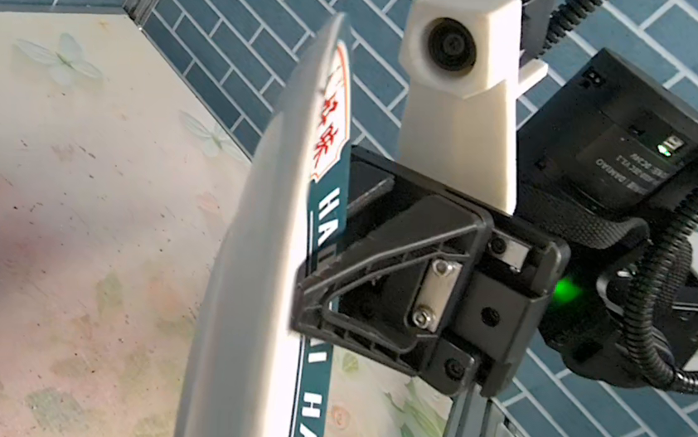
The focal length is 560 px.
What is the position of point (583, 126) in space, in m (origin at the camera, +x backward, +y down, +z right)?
(-0.280, -0.039, 0.096)

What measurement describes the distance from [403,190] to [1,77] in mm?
490

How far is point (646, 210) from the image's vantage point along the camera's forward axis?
0.282 metres

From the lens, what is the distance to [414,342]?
216 millimetres

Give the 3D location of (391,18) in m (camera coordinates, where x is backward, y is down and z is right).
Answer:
(-0.786, -0.255, 0.054)

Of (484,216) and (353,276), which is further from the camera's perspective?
(484,216)

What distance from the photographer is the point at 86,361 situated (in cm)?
42.1

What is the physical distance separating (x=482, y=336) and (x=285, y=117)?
0.470 ft

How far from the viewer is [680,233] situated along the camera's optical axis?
281 mm

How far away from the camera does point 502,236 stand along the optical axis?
0.228 m

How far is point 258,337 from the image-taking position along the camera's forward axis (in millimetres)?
80

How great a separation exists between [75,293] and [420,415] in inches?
17.54

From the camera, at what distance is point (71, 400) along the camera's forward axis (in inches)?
15.52

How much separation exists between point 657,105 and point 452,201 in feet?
0.336

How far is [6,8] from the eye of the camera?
2.041 feet

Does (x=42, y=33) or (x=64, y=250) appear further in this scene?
(x=42, y=33)

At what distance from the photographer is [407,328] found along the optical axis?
0.218m

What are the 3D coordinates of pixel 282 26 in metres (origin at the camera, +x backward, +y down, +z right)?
(-0.829, -0.270, -0.099)

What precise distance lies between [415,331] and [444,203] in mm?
43

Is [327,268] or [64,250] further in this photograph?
[64,250]

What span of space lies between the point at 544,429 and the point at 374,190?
71.8cm

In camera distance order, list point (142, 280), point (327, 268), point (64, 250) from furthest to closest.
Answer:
point (142, 280), point (64, 250), point (327, 268)

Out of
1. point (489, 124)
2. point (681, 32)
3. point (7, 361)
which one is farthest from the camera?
point (681, 32)
